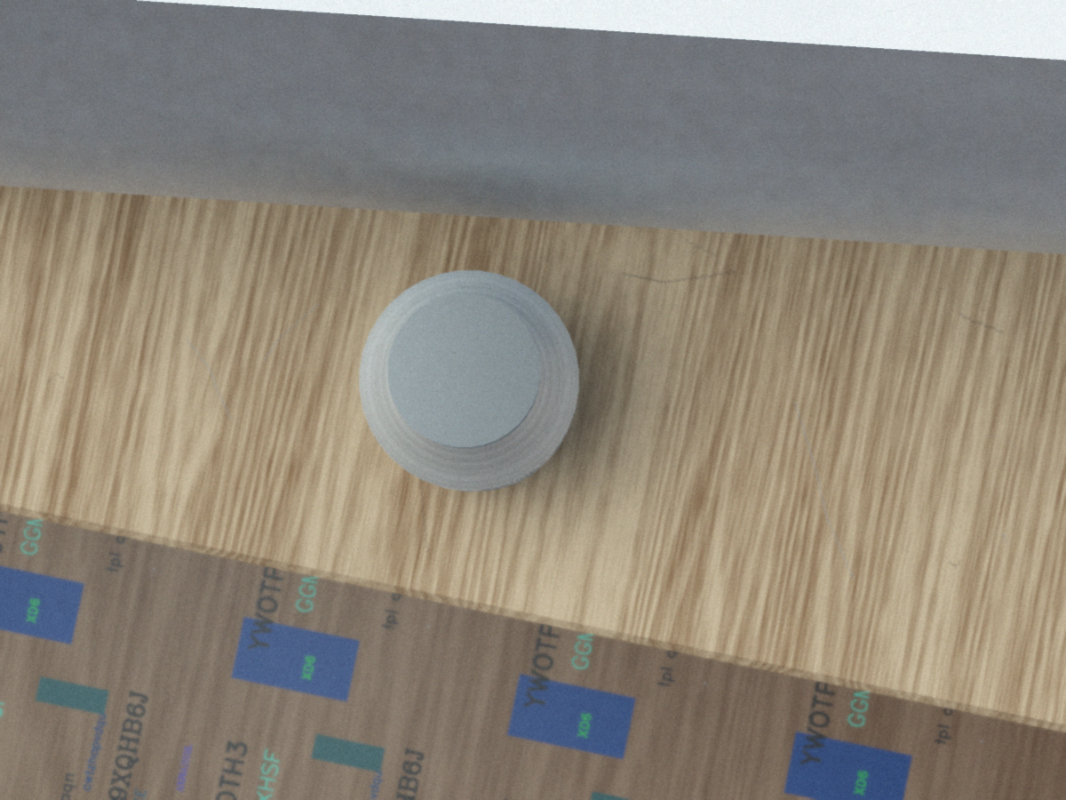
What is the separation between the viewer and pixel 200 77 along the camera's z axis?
44.1 cm

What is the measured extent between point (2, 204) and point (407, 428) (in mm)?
162

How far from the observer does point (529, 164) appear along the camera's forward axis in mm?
527

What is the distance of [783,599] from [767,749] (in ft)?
3.146

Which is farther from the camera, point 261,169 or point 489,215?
point 489,215

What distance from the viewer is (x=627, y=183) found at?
549mm

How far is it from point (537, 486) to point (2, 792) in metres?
1.018

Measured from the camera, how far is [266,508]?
2.069 feet

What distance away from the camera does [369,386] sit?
1.755 ft

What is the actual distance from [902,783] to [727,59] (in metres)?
1.230

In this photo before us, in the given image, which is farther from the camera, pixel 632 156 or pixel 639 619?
pixel 639 619

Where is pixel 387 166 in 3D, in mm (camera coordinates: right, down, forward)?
(-31, -50, 547)

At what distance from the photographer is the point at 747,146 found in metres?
0.481

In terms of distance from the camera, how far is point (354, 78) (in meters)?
0.431

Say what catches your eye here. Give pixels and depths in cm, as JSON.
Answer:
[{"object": "bottle", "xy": [469, 380], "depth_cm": 50.2}]

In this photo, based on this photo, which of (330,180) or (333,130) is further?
(330,180)

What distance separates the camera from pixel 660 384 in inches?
24.87

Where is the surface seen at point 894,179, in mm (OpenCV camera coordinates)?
(72, -44, 514)
